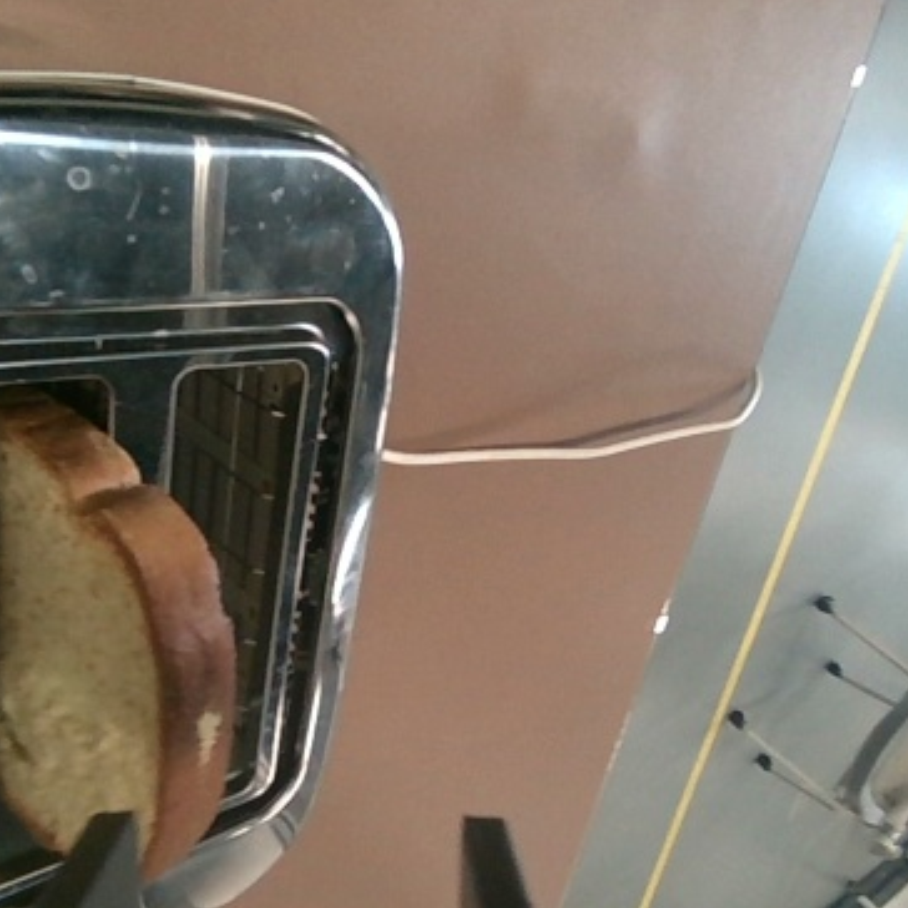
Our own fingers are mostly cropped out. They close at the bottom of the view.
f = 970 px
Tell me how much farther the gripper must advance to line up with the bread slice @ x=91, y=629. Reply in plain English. Ignoring sideways offset, the bread slice @ x=91, y=629 is ahead of the fingertips along the tool axis by 0.041 m.
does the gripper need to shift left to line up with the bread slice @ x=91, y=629 Yes.
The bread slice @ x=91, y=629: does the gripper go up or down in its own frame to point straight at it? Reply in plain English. To aim directly at the bread slice @ x=91, y=629, the end effector must shift, in its own frame, up.
